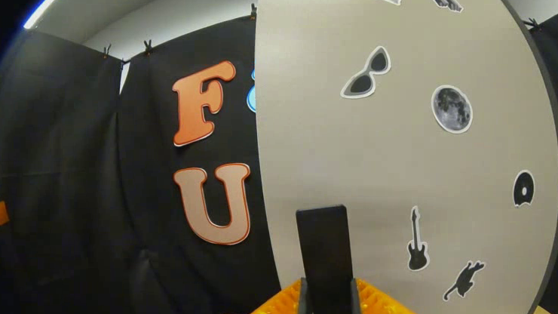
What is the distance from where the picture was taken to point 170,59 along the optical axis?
37.19 inches

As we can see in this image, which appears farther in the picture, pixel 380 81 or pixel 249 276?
pixel 249 276

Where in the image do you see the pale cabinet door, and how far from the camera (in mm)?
[403,144], 180 mm

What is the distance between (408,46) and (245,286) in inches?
37.87

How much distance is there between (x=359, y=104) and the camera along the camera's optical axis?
7.32 inches

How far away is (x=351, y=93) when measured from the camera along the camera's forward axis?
0.187 meters

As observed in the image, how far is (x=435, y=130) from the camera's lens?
0.576 ft

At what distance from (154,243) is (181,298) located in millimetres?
299

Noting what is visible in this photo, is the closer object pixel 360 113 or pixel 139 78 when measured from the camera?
pixel 360 113

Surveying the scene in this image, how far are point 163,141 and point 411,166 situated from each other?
945 mm

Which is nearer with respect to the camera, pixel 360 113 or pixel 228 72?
pixel 360 113

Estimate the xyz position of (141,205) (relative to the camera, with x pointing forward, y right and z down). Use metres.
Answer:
(0.901, -0.599, 0.215)

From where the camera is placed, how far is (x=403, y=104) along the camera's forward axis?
181mm

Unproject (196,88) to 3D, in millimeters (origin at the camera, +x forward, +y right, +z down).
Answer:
(891, -335, -302)

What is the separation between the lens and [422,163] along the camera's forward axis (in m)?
0.177

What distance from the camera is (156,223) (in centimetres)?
90.6

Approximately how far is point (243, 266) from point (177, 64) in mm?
966

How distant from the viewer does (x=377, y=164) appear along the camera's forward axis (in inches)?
7.17
